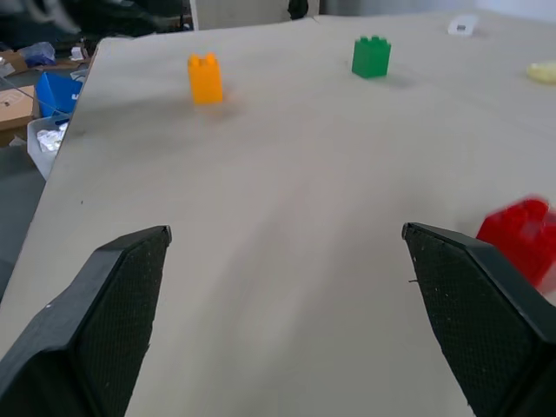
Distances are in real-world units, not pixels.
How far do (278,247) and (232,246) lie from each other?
0.026 metres

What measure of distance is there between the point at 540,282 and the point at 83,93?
448mm

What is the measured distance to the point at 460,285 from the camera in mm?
74

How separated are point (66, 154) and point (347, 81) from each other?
0.307 meters

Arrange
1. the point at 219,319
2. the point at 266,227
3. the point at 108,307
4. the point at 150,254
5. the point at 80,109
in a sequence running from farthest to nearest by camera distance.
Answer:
the point at 80,109
the point at 266,227
the point at 219,319
the point at 150,254
the point at 108,307

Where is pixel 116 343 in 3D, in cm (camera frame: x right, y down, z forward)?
(-3.0, 2.6, 6.6)

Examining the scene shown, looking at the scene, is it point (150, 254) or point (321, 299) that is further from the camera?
point (321, 299)

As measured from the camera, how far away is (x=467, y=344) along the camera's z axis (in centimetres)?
7.1

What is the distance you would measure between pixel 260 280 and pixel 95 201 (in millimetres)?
136

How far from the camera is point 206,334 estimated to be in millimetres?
153

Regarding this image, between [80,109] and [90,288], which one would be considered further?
[80,109]

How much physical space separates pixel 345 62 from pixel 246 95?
0.552 ft

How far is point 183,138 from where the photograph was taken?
0.302m

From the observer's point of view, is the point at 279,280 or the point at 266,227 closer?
the point at 279,280

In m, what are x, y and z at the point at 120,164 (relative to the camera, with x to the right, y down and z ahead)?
(-0.122, -0.034, 0.273)

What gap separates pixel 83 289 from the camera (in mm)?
63

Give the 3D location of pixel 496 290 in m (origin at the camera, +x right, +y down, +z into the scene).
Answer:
(0.042, 0.016, 0.064)

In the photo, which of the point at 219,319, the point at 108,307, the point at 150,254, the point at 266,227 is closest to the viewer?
the point at 108,307

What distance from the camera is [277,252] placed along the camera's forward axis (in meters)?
0.193

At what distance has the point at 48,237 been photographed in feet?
0.690

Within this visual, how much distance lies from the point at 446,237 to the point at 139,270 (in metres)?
0.073

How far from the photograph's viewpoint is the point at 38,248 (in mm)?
204

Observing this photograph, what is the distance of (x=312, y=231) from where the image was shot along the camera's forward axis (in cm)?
20.6
